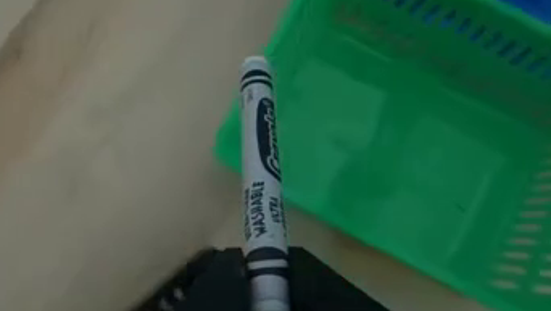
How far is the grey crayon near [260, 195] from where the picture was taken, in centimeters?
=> 10.4 centimeters
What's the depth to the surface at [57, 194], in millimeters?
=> 233 millimeters
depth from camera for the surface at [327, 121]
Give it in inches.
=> 10.3 inches
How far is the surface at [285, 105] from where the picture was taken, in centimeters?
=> 26.1 centimeters
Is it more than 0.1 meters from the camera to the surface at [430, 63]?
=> Yep
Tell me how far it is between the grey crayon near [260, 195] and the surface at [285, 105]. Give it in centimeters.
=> 16.0 centimeters
